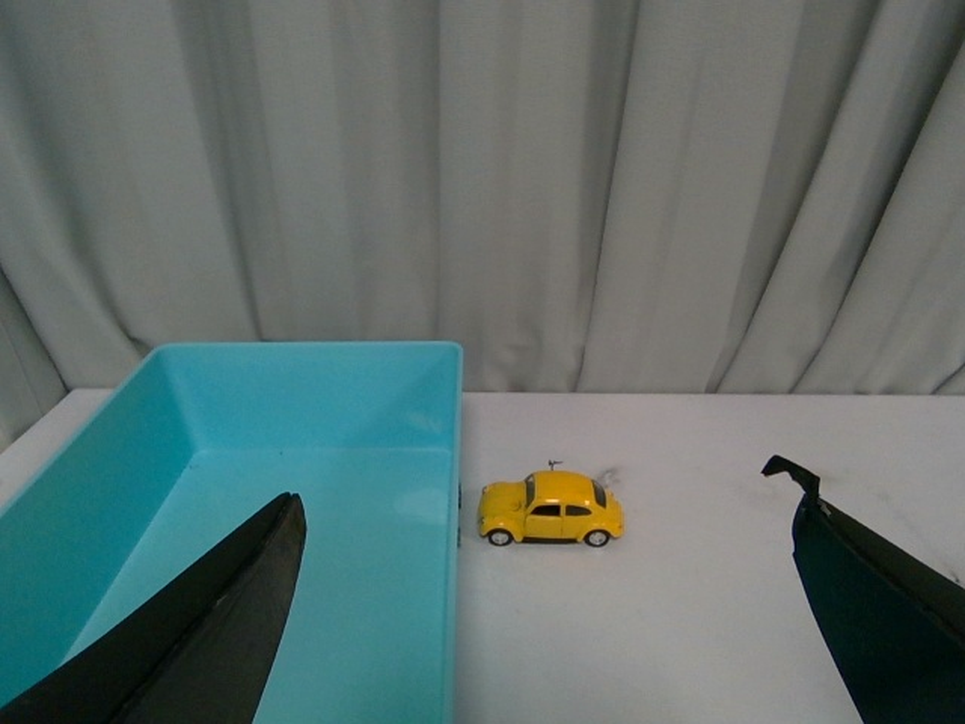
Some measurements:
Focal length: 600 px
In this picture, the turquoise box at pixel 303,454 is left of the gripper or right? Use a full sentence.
In this image, the turquoise box at pixel 303,454 sits on the gripper's left.

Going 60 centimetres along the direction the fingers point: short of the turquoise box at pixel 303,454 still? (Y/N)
N.

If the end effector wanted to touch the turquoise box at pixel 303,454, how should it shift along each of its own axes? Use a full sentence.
It's 16.1 centimetres left, 25.2 centimetres down and 33.4 centimetres forward in the gripper's frame.

